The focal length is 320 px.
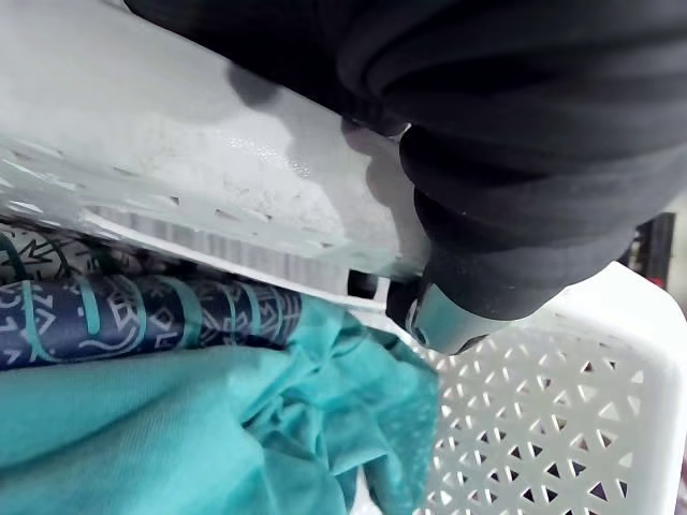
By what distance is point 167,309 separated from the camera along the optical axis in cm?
9.8

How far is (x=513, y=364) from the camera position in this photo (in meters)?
0.17

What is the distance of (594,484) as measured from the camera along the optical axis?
0.14 metres

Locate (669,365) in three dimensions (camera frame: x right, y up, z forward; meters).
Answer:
(0.118, -0.036, 0.119)

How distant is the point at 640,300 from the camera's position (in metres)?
0.11

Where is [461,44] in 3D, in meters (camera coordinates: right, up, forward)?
(0.014, 0.029, 0.042)

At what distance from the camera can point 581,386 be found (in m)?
0.14

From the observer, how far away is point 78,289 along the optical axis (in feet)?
0.29

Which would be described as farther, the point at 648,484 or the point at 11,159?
the point at 648,484

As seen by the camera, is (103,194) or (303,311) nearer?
(103,194)

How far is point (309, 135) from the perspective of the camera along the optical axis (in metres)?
0.07

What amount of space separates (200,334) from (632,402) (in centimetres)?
16.4

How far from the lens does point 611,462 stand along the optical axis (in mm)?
130

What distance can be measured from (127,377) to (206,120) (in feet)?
0.23

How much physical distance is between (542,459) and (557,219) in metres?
0.15

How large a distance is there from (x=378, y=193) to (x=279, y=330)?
7.2 cm

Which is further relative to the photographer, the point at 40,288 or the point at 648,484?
the point at 648,484

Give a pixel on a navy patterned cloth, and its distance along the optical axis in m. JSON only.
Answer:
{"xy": [130, 322], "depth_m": 0.092}
